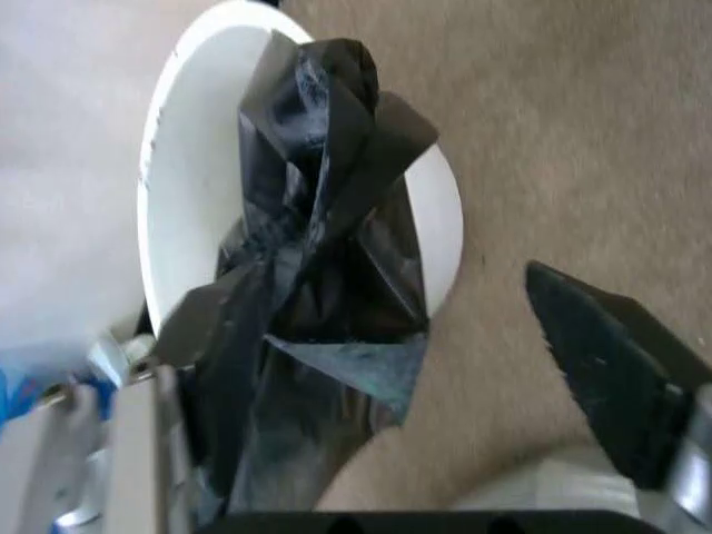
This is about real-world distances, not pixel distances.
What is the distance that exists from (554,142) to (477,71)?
0.108 m

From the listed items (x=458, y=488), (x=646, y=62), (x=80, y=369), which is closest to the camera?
(x=646, y=62)

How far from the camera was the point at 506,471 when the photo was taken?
42.3cm

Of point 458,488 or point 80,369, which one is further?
point 80,369

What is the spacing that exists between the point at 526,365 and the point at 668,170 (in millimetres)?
193

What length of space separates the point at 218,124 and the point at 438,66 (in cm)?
27.0

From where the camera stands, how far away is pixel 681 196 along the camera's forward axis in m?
0.321

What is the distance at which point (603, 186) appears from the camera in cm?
35.3

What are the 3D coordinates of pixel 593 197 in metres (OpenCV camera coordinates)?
(0.243, -0.054, 0.359)

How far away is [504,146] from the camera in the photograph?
1.324 feet

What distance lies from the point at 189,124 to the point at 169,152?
28mm

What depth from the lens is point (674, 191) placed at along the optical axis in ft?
1.060

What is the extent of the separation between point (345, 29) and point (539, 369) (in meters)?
0.422

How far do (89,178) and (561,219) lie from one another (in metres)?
0.639

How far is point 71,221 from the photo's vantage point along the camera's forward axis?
0.555 metres

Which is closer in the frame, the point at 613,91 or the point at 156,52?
the point at 613,91

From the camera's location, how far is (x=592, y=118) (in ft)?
1.165

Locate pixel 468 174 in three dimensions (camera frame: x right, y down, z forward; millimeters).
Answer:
(138, -85, 428)

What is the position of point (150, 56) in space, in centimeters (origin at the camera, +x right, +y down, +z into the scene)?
(-28.0, -22.1, 49.1)

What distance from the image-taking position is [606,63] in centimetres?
34.6

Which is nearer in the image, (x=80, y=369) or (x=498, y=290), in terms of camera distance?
(x=498, y=290)

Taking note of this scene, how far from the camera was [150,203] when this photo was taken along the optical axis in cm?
33.6

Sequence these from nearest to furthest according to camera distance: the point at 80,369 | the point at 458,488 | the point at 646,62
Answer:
the point at 646,62 < the point at 458,488 < the point at 80,369
